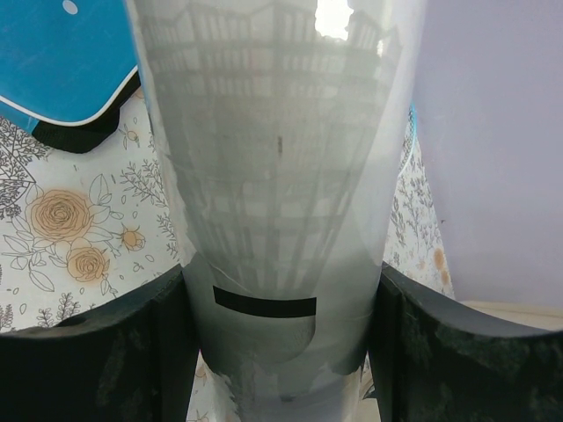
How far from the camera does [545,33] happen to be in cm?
48.9

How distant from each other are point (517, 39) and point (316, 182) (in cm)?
61.8

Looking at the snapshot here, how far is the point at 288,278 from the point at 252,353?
28 millimetres

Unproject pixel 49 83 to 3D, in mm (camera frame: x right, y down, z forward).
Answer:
(-168, -94, 243)

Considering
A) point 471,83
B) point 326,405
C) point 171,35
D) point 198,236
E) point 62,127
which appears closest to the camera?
point 171,35

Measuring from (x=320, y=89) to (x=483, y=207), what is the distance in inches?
25.62

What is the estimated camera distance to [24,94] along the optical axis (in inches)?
9.16

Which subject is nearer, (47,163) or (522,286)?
(47,163)

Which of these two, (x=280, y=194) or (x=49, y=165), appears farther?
(x=49, y=165)

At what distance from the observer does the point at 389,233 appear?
1.793 feet

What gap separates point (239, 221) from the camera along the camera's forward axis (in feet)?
0.24

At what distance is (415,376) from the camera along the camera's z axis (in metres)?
0.08

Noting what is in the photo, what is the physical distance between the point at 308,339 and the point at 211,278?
3.0 cm

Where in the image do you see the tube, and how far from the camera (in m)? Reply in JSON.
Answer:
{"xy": [273, 176], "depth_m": 0.068}

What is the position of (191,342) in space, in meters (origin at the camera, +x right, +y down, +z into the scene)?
(-0.031, 0.043, 0.115)

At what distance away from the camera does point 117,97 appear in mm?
272

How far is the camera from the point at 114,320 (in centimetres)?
7.3

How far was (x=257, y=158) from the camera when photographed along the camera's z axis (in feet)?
0.22
